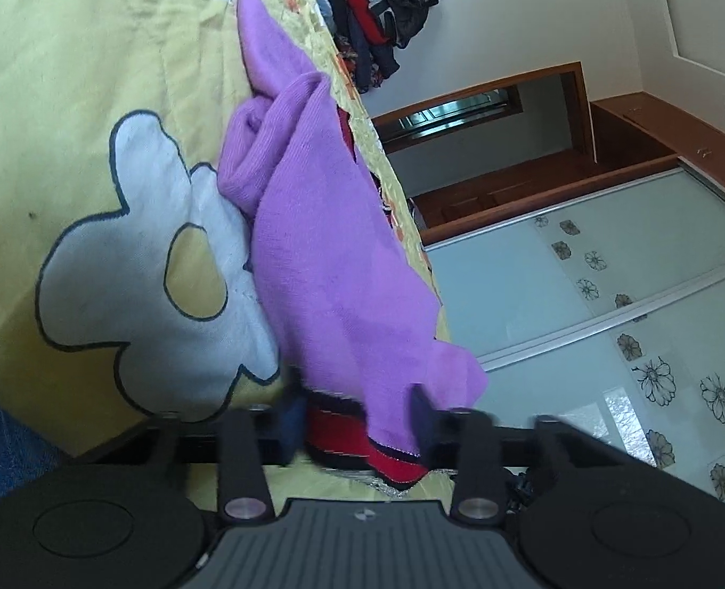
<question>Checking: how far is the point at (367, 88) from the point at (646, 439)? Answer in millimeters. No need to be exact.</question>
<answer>2272</answer>
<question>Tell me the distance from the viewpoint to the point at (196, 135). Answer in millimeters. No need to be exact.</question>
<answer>136</answer>
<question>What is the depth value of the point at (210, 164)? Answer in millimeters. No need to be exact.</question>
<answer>144</answer>
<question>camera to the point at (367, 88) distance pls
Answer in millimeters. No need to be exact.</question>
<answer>2193</answer>
